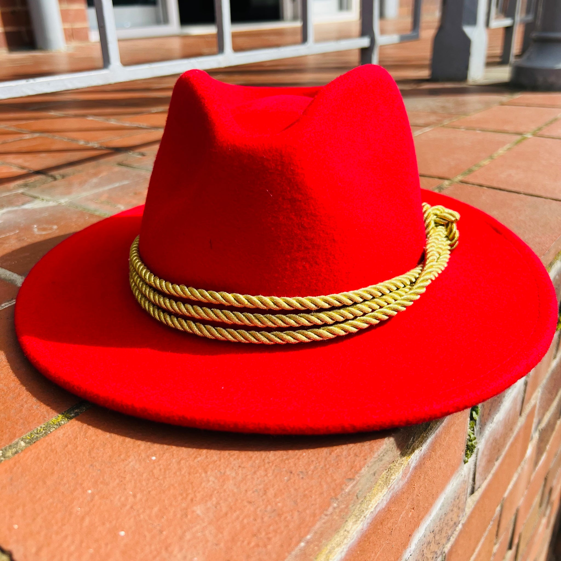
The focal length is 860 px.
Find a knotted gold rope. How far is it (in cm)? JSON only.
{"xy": [333, 319], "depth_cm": 50.0}
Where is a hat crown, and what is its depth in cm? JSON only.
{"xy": [285, 188], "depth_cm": 48.4}
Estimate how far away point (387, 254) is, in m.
0.520
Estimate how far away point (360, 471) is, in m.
0.449
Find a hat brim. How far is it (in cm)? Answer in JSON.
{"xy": [290, 380], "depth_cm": 47.8}
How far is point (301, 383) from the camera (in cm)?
47.5
